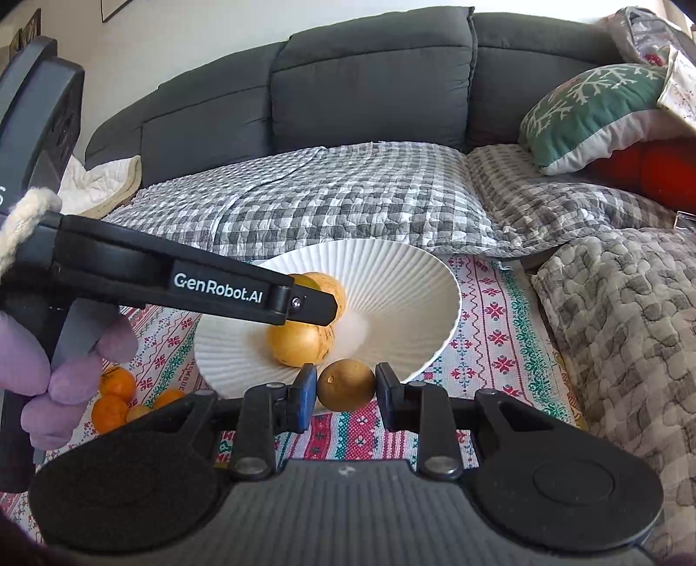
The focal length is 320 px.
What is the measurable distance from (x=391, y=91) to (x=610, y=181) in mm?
573

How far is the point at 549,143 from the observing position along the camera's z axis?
322mm

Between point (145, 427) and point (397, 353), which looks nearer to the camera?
point (145, 427)

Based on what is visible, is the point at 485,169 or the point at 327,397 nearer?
the point at 327,397

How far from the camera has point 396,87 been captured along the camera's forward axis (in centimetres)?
67.9

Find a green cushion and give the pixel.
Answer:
(596, 113)

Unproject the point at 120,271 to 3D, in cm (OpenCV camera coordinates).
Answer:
(-6.1, -0.7, 7.2)

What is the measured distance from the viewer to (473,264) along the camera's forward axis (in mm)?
325

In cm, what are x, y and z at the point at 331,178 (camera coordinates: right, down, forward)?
(-2.2, -18.3, 48.4)

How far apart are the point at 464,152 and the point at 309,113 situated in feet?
1.394

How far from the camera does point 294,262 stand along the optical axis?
0.332 m

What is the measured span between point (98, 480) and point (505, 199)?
46.4cm

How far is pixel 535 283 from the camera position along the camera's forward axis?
24.7 centimetres

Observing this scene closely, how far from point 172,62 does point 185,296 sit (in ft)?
4.991

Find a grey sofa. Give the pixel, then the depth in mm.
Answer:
[370, 79], 693 mm

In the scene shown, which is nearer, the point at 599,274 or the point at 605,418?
the point at 605,418

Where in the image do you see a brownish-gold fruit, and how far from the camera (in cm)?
[346, 385], 13.5 cm

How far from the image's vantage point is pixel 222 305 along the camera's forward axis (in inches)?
3.92

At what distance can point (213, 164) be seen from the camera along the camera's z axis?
90.9 cm

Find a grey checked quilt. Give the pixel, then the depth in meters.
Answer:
(348, 192), 0.416 meters

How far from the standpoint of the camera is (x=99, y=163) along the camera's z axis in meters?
1.086
